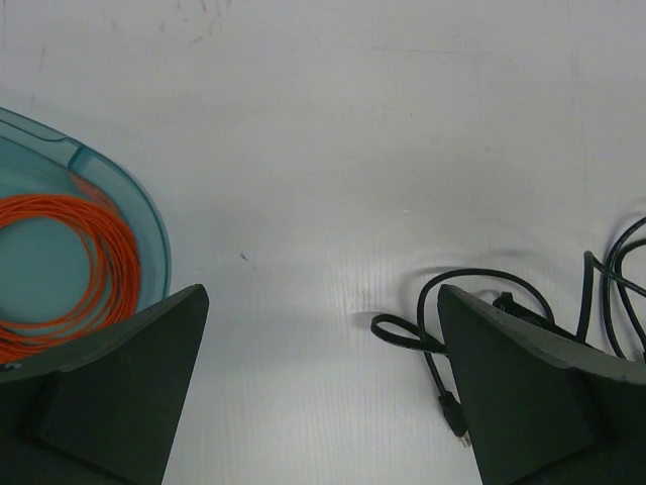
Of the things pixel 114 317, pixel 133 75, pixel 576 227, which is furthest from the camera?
pixel 576 227

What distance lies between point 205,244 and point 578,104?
349mm

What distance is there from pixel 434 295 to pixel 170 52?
0.288m

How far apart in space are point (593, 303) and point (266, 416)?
291 mm

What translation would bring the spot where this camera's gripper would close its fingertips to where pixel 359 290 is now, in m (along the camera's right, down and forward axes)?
(0.029, 0.016, 0.166)

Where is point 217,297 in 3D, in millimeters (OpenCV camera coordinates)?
(-82, 37, 302)

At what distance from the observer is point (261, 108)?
0.317 meters

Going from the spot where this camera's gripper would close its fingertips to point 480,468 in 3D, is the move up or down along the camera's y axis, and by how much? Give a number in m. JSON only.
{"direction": "down", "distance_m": 0.045}

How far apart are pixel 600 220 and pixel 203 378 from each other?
361 millimetres

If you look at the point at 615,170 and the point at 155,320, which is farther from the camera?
the point at 615,170

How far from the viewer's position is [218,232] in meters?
0.305

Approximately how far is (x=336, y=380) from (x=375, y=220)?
130mm

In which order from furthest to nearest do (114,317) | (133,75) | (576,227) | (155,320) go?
(576,227)
(133,75)
(114,317)
(155,320)

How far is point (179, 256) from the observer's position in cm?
30.1

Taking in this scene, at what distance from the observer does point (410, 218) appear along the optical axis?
0.326m

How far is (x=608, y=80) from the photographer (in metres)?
0.359

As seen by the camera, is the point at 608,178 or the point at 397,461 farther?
the point at 608,178

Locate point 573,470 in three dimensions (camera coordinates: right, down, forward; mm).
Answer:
(46, 41, 72)

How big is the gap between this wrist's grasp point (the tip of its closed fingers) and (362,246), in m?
0.173

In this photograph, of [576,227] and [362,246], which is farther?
[576,227]

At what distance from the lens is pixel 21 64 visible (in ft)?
0.972

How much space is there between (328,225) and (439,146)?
0.385ft

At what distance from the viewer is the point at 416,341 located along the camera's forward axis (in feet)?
1.023

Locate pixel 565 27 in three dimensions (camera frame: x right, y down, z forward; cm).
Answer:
(22.0, -20.2, 35.8)

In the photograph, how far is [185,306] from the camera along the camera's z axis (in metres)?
0.128

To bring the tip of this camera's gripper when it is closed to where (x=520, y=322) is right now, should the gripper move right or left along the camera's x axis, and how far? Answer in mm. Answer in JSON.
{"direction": "right", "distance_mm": 53}

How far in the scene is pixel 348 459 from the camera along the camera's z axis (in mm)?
305
